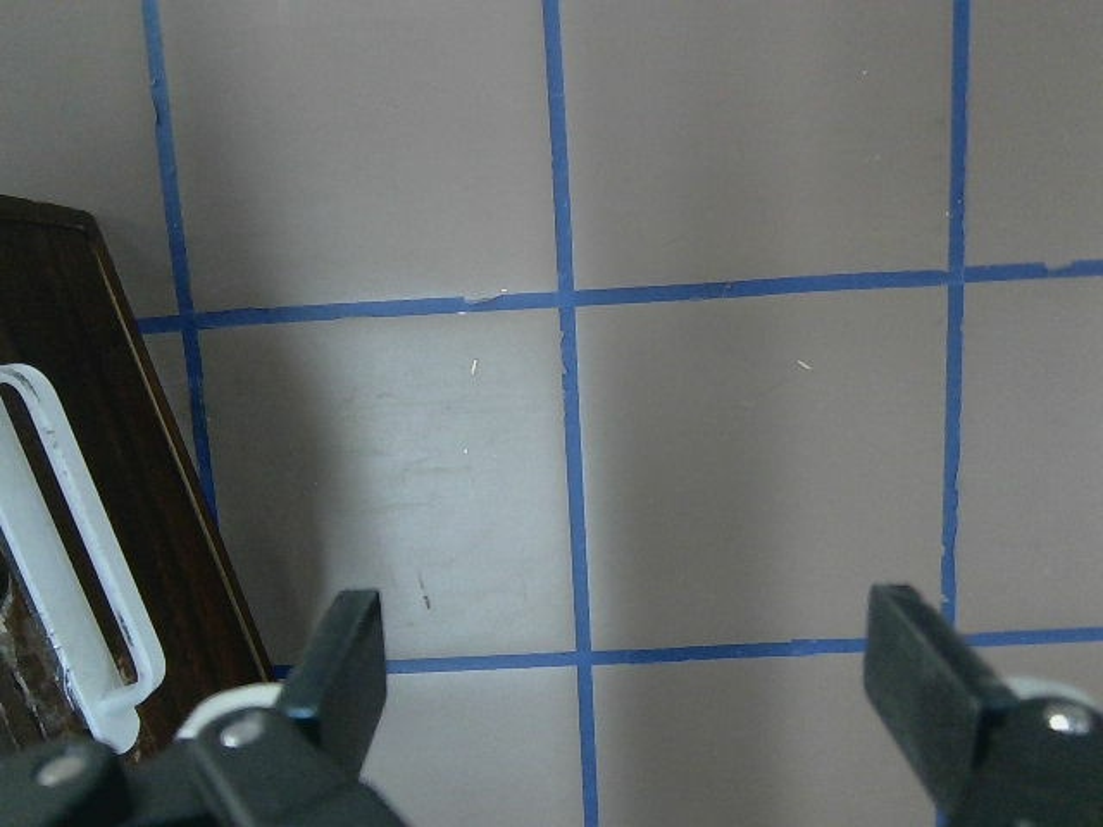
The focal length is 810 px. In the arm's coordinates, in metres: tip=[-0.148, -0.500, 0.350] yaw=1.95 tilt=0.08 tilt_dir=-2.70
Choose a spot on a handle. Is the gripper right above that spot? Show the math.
Handle: pixel (97, 690)
Going straight down, the gripper lands at: (599, 399)
Error right in the image ≈ -0.231 m
Error up in the image ≈ -0.112 m
Image right, in the arm's axes = (cos(yaw), sin(yaw)) = (cos(1.95), sin(1.95)) = (-0.370, 0.929)
Image up, in the arm's axes = (-sin(yaw), cos(yaw)) = (-0.929, -0.370)
Move = error right · image right + error up · image up = -0.231 · (-0.370, 0.929) + (-0.112) · (-0.929, -0.370) = (0.190, -0.173) m
Target = tip + move = (-0.148, -0.500) + (0.190, -0.173) = (0.042, -0.673) m
Distance to move = √(0.190² + (-0.173)²) = 0.257 m
Lined up (within 0.02 m)? 0.257 ≥ 0.02, so no
